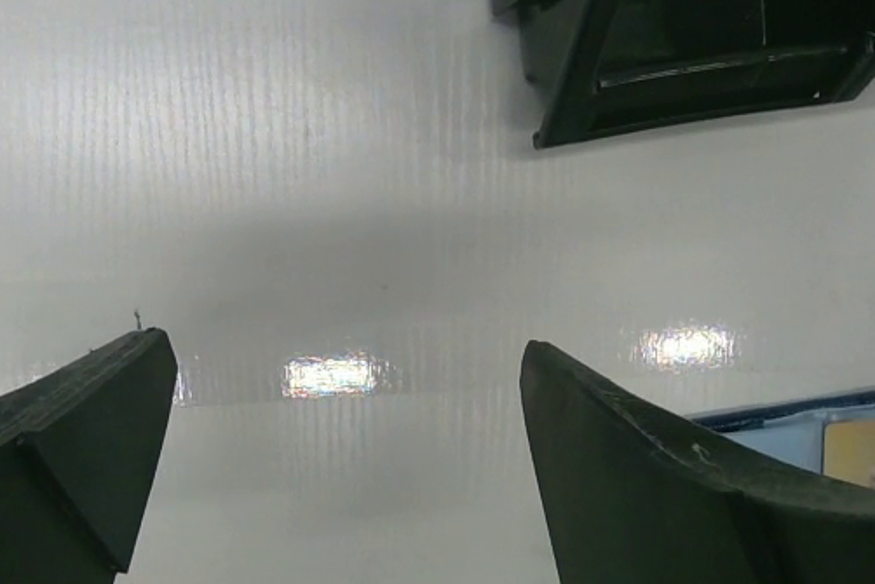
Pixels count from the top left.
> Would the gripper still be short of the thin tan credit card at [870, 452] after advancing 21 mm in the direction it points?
yes
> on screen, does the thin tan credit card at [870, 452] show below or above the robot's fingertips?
The thin tan credit card at [870, 452] appears below the robot's fingertips in the 2D image.
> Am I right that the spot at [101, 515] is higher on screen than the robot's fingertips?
No.
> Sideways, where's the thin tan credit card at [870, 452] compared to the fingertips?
I'd say 221 mm right.
